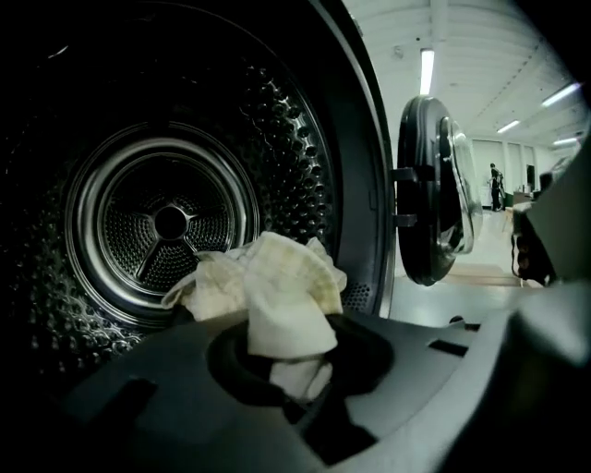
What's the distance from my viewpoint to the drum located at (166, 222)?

It's roughly 31.0 cm from the lens.

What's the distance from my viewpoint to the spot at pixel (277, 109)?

It's roughly 24.4 cm from the lens.

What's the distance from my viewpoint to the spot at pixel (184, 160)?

It's roughly 32.3 cm from the lens.

